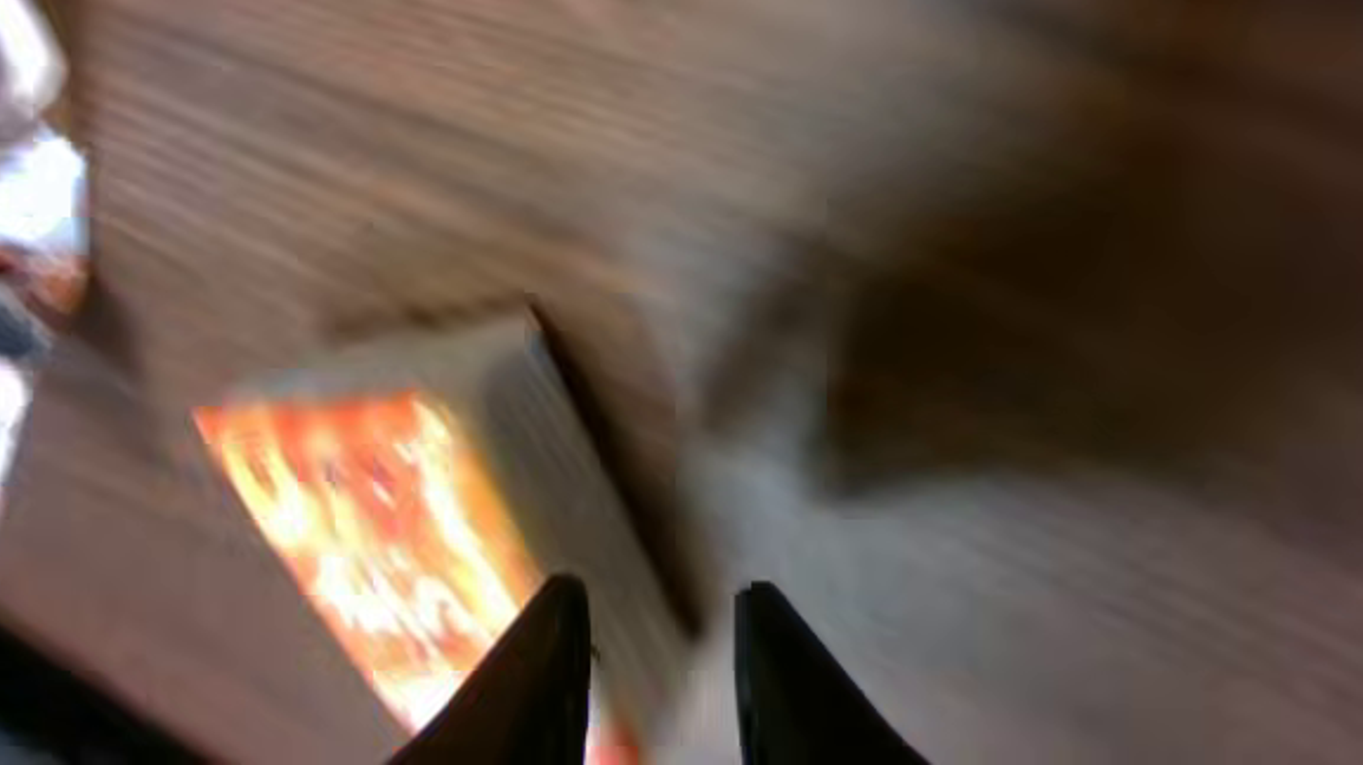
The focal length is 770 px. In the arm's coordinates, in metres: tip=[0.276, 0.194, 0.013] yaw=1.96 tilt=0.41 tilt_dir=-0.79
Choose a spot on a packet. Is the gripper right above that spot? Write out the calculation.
Packet: at (1, 166)
Spot straight below the gripper: (722, 504)
Offset right in the image: about -0.126 m
Offset up in the image: about 0.035 m
Image right, in the arm's axes = (cos(yaw), sin(yaw)) = (cos(1.96), sin(1.96)) = (-0.379, 0.925)
Image up, in the arm's axes = (-sin(yaw), cos(yaw)) = (-0.925, -0.379)
Move = offset right * image right + offset up * image up = -0.126 * (-0.379, 0.925) + 0.035 * (-0.925, -0.379) = (0.015, -0.130) m
New position = tip + move = (0.276, 0.194) + (0.015, -0.130) = (0.291, 0.064) m
Length of the move = sqrt(0.015^2 + (-0.130)^2) = 0.131 m
Lined up (within 0.02 m)? 0.131 >= 0.02, so no
